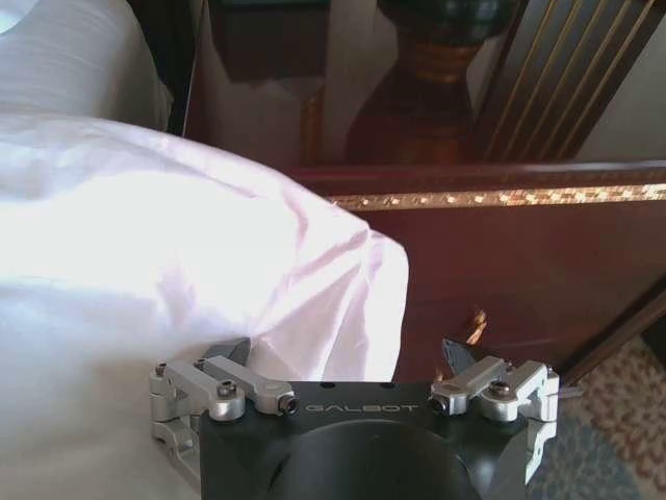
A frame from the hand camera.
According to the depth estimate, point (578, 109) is 36 centimeters from the camera.
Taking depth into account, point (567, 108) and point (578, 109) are 1 centimeter apart.
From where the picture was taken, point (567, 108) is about 36 centimeters away.
